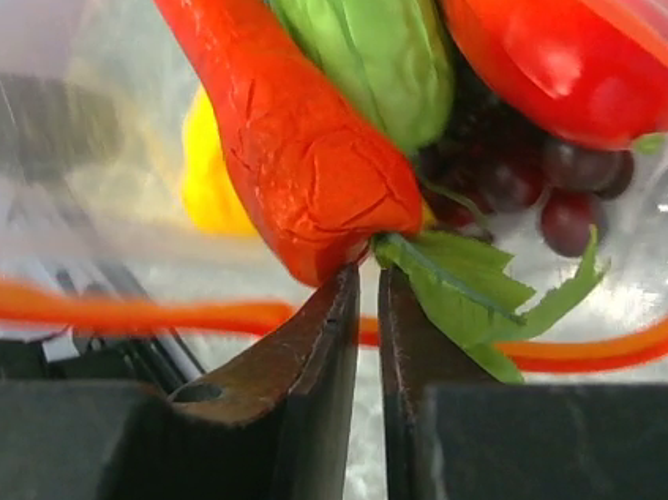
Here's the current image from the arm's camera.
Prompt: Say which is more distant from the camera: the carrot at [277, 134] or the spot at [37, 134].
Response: spot at [37, 134]

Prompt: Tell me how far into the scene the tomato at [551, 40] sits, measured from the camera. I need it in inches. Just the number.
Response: 5.7

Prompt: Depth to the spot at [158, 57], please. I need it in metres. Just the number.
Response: 0.512

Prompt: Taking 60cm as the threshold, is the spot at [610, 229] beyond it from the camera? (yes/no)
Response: no

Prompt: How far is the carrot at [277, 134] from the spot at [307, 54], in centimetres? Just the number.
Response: 3.5

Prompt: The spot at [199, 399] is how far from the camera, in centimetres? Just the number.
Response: 7.5

